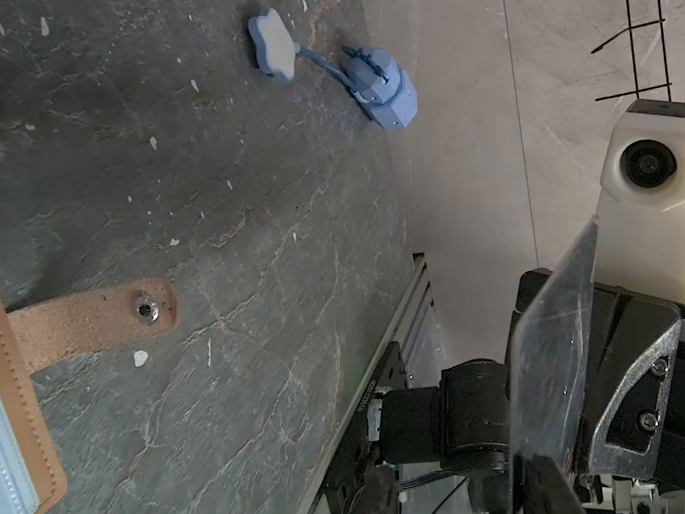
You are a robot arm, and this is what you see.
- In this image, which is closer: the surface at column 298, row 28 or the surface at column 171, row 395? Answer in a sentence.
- Pretty sure it's the surface at column 171, row 395.
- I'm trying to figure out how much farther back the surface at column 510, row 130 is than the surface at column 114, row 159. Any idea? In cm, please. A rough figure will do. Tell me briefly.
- Close to 39 centimeters.
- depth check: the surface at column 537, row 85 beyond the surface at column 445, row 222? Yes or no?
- No.
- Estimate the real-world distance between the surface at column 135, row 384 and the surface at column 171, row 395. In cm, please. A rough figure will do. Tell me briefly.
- Looks like 2 centimeters.
